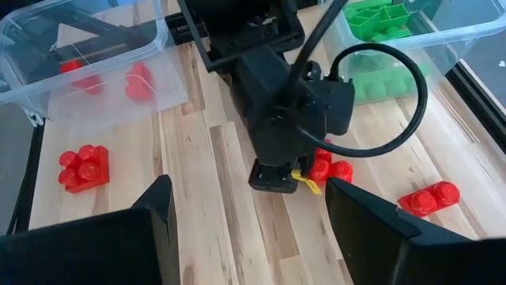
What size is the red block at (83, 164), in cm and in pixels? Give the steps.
True size ≈ 7.2 cm
Edge pixels: (83, 146), (83, 190)
Size in the image = 190 − 146 = 44 px
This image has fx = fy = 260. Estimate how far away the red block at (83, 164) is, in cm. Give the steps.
Distance = focal length × true size / size in the image = 260 × 7.2 / 44 = 42.5 cm
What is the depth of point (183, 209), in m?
0.386
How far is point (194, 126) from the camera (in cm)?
44.8
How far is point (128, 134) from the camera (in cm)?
46.0
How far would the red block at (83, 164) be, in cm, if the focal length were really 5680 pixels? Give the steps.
Distance = focal length × true size / size in the image = 5680 × 7.2 / 44 = 929.5 cm
